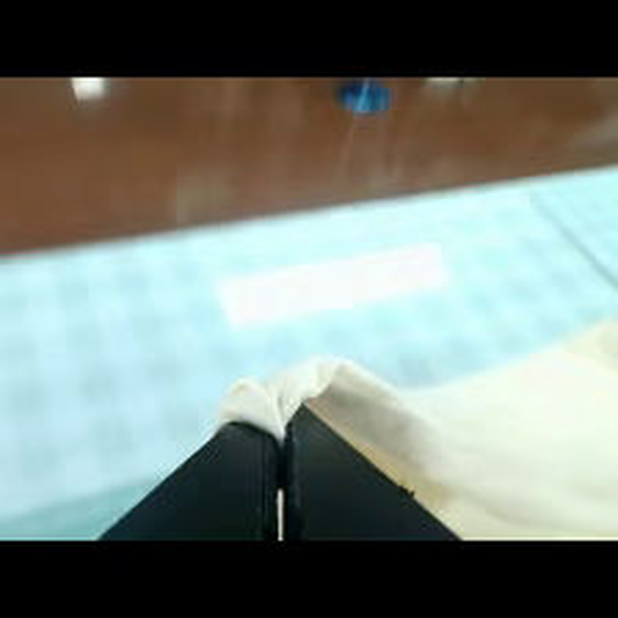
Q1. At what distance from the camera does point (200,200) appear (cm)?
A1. 107.0 centimeters.

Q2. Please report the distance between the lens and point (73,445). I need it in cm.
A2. 69.7 centimeters.

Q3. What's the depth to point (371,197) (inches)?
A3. 45.7 inches.

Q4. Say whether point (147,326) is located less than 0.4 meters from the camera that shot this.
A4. No.

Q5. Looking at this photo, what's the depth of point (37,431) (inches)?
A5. 27.6 inches.

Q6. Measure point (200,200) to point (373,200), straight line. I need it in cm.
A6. 28.5 centimeters.

